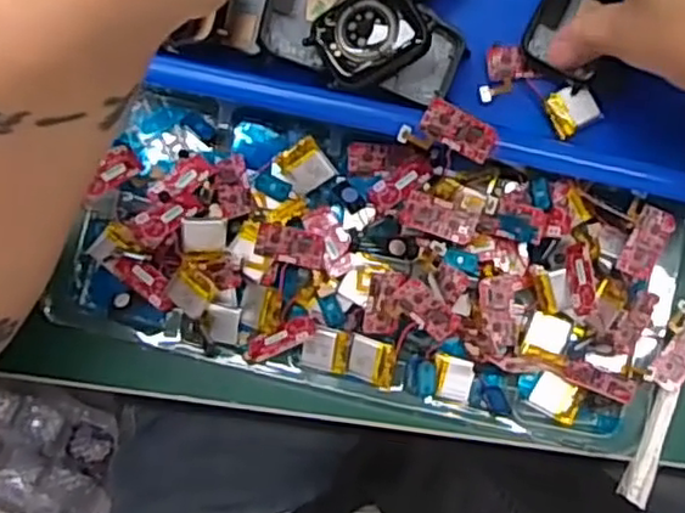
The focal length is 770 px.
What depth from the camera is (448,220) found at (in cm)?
30.4

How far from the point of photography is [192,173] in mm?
335

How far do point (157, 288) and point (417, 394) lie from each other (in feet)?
0.39

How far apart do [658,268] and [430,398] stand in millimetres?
112

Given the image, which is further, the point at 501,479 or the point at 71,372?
the point at 501,479

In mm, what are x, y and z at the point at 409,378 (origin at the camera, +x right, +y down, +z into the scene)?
(29, 52, 326)

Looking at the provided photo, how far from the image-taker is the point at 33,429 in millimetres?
865

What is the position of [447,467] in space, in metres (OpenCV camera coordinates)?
(0.060, 0.119, 0.433)

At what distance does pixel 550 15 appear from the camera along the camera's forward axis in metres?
0.32

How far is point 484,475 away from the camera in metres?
0.43

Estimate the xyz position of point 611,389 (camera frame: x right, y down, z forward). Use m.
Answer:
(0.109, 0.054, 0.305)

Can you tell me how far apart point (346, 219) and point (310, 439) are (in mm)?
231

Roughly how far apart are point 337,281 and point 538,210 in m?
0.09

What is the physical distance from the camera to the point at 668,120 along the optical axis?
316 mm

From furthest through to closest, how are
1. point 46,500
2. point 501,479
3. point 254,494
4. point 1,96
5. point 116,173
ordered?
1. point 46,500
2. point 254,494
3. point 501,479
4. point 116,173
5. point 1,96

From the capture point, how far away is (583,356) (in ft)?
1.05

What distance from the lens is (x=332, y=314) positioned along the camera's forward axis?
329mm

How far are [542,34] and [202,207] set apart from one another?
0.526 feet

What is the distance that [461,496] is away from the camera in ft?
1.42

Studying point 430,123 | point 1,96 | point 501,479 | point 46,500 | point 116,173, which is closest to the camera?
point 1,96

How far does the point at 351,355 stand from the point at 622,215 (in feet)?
0.42

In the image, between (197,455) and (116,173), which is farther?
(197,455)

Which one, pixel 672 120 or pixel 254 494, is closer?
pixel 672 120
